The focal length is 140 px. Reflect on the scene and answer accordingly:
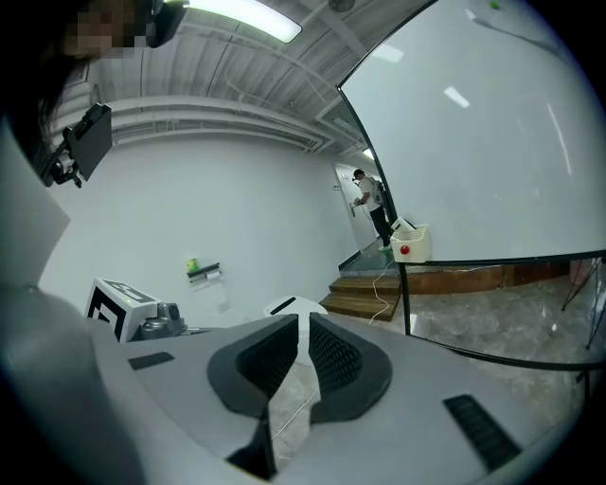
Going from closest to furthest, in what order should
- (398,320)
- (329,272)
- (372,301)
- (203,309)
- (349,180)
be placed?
(203,309)
(398,320)
(372,301)
(329,272)
(349,180)

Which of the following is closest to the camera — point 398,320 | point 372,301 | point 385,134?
point 385,134

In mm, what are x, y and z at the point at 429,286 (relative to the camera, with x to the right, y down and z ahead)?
(1419, 484, 1267)

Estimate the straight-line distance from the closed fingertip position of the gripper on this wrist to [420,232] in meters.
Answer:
0.519

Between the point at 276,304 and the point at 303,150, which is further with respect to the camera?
the point at 303,150

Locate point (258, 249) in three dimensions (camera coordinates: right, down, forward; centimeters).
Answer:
(-47.6, 6.5, 150.1)

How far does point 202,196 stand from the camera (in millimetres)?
1185

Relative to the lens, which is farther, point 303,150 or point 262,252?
point 303,150

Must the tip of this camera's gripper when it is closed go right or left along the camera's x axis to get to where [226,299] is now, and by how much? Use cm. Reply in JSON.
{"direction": "left", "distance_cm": 70.3}

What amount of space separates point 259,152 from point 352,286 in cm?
223.8

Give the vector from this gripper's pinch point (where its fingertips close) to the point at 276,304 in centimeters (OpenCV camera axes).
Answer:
(-25.5, 55.6, 124.7)

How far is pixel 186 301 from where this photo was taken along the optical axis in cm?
95.8

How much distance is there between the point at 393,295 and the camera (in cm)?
144.7

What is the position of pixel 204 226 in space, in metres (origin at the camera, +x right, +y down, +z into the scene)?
(-0.913, -0.156, 1.175)

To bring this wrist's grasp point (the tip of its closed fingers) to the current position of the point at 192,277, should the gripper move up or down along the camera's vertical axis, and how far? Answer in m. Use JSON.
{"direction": "down", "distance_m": 0.231}

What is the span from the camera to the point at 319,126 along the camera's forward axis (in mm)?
2026

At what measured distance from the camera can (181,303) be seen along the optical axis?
928 millimetres

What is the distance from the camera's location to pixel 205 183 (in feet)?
4.009

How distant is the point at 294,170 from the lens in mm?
2068

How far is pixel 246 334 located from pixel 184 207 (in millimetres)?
1501

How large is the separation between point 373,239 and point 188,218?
3.783 metres

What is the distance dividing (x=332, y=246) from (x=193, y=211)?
197.8cm

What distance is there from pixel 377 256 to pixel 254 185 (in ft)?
7.472

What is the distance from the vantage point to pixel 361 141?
260.0 centimetres

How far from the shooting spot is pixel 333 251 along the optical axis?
234.1 cm

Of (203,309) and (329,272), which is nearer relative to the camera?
(203,309)

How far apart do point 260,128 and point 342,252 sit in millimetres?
2343
